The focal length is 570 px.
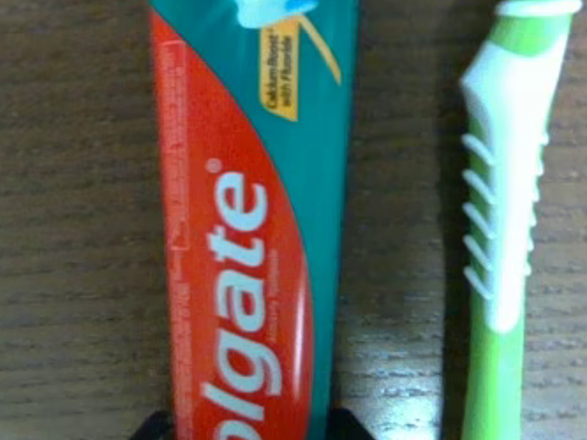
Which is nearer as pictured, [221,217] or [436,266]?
[221,217]

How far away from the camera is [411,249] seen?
0.301 ft

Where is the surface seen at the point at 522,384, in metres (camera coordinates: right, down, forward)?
(0.038, 0.028, 0.098)

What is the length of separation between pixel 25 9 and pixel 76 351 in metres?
0.054

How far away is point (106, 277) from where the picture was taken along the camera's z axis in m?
0.090

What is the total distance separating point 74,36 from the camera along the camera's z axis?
0.270 feet

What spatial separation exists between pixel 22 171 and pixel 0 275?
0.058 ft

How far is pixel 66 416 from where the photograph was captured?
0.095 meters

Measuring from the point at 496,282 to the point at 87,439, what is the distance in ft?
0.237

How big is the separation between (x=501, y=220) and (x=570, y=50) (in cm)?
2.7

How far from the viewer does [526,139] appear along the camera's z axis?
3.18 inches

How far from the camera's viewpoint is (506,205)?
8.3 centimetres

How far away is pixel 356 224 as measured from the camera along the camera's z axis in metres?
0.090

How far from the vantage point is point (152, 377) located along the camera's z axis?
0.308ft

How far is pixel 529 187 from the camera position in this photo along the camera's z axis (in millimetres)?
83

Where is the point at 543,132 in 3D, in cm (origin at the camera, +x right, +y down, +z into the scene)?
(3.7, -1.3, 9.0)

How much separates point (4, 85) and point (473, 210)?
7.2 cm

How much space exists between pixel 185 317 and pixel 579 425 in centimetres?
7.2

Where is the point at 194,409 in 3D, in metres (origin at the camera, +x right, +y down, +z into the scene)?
(-0.013, 0.025, 0.075)
